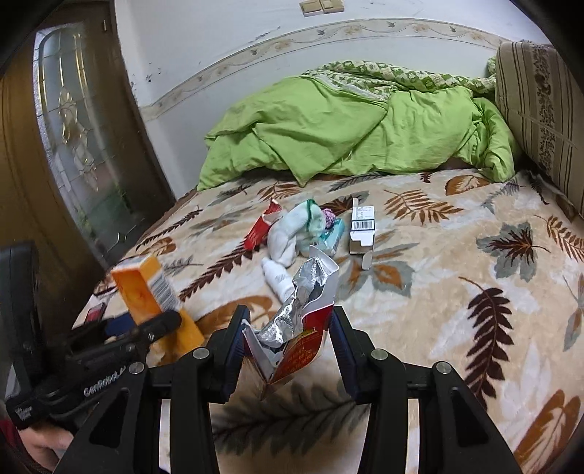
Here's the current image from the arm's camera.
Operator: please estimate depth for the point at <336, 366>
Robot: The camera is 18.1 centimetres from the point at <336, 366>.
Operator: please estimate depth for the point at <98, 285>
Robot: The camera is 43.8 centimetres from the point at <98, 285>.
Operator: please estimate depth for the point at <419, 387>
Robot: The camera is 6.0 centimetres from the point at <419, 387>.
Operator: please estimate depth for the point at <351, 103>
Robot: The camera is 51.5 centimetres from the point at <351, 103>.
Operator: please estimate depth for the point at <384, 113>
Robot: The camera is 49.4 centimetres from the point at <384, 113>.
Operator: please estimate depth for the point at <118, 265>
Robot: The camera is 15.5 centimetres from the point at <118, 265>.
